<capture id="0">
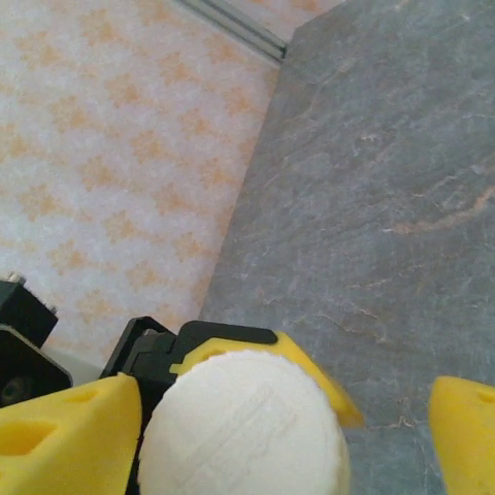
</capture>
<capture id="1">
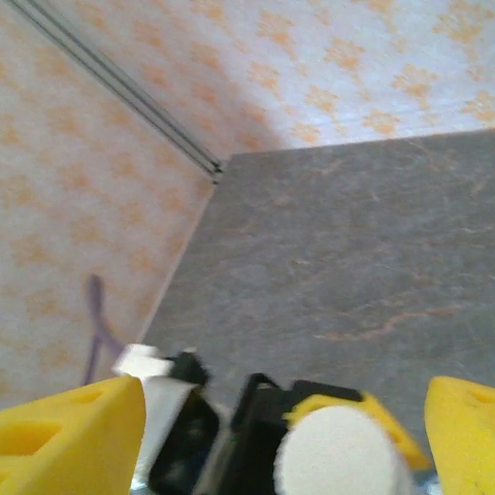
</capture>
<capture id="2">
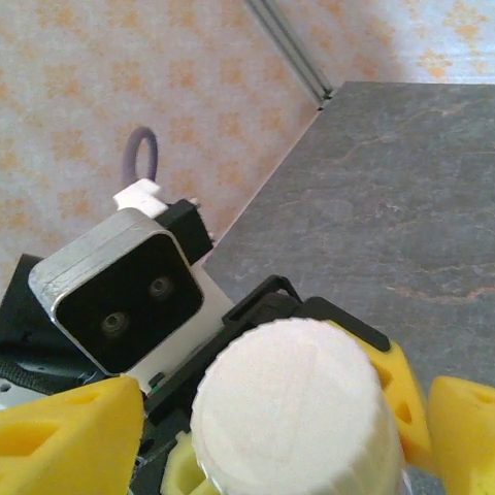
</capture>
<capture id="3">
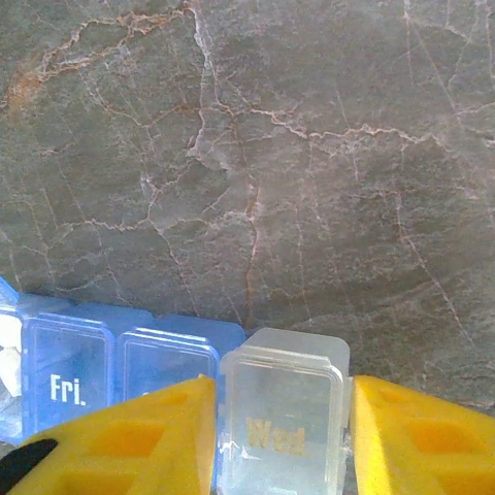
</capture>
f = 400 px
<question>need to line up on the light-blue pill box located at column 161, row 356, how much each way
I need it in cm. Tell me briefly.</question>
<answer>3.1cm left and 0.4cm up.</answer>
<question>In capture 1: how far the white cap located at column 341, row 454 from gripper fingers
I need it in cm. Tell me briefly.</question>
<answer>It measures 5.7cm.</answer>
